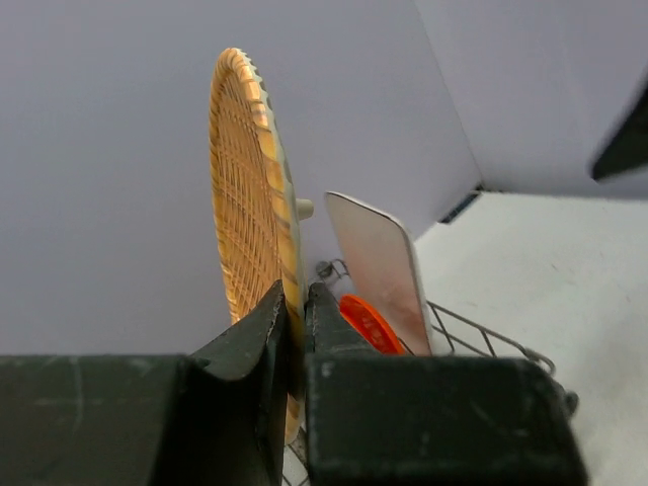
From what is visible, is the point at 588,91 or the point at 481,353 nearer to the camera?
the point at 481,353

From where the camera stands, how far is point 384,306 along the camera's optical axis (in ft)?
1.791

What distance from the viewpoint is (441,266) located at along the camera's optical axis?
2.328 feet

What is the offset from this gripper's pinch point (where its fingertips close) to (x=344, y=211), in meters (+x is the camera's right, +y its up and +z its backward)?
(0.041, 0.061, -0.345)

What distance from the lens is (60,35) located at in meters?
0.516

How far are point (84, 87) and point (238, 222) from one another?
465 mm

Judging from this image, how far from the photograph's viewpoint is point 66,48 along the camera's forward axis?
1.707 ft

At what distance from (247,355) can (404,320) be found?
46.0 centimetres

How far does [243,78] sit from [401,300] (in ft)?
1.307

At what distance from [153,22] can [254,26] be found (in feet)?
0.495

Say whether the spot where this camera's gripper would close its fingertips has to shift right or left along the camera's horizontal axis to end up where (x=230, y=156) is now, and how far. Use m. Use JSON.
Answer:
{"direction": "left", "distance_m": 0.040}

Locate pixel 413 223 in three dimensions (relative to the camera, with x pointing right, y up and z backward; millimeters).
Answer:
(202, 49, -827)

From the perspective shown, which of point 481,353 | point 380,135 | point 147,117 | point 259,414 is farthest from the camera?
point 380,135

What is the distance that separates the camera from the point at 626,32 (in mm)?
516

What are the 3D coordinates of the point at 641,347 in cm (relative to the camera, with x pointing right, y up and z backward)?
(34.7, -10.8, -41.9)

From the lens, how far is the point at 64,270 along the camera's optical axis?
561mm

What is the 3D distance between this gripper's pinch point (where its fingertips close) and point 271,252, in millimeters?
32

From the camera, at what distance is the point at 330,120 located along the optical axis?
27.83 inches

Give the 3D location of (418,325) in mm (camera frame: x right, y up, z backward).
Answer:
(126, -97, -487)

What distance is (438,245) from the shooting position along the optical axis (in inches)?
30.32

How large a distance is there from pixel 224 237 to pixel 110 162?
16.15 inches

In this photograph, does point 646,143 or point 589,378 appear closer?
point 646,143

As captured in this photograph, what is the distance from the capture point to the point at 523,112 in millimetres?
703

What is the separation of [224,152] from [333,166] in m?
0.521

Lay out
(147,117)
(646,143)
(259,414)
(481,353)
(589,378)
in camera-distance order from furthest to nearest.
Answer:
(147,117) → (481,353) → (589,378) → (646,143) → (259,414)

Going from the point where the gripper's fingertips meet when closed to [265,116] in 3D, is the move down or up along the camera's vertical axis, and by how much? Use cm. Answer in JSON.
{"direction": "up", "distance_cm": 5.6}
